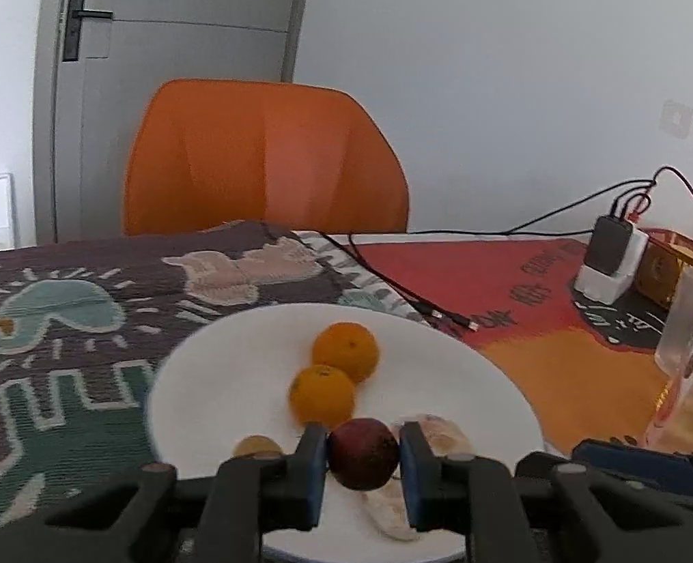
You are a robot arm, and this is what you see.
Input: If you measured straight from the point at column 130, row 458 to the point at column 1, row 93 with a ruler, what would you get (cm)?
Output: 153.3
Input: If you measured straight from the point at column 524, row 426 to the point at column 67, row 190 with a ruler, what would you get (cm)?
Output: 162.5
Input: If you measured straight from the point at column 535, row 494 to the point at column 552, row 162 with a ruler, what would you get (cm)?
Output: 90.6
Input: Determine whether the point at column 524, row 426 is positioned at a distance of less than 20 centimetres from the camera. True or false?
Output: false
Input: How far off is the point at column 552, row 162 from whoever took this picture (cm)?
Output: 88.1
